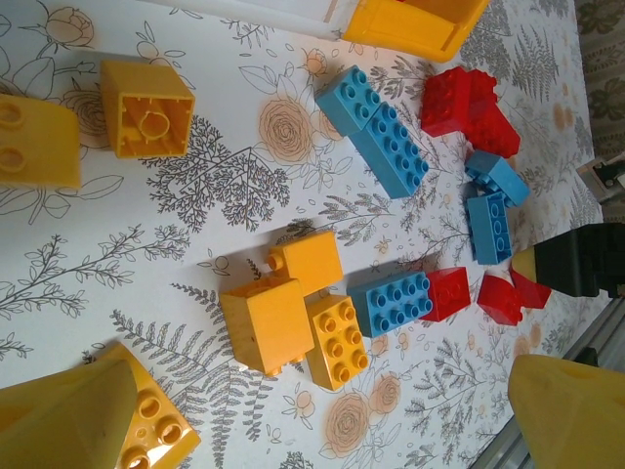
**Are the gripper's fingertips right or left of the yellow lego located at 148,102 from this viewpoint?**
right

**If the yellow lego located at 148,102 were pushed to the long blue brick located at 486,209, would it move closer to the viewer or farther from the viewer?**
farther

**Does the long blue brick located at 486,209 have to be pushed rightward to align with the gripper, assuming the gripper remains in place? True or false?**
False

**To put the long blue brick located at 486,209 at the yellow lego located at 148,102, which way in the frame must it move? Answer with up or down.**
up

